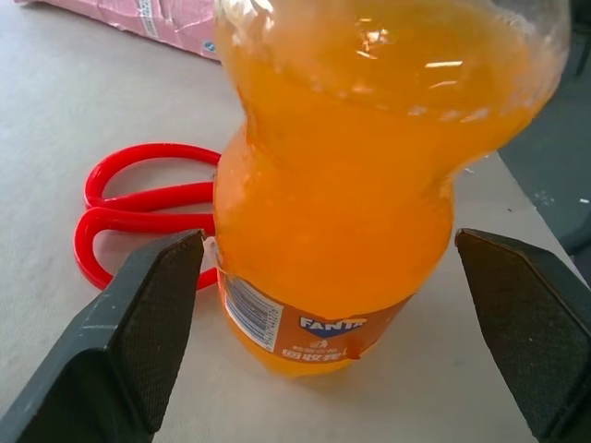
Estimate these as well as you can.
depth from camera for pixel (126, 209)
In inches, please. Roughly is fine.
6 in
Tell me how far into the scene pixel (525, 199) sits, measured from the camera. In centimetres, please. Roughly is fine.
19 cm
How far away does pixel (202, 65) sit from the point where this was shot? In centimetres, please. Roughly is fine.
24 cm
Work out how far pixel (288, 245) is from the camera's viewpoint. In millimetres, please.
75 mm
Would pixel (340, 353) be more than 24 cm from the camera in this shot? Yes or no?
no
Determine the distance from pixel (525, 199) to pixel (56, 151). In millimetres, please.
241 mm
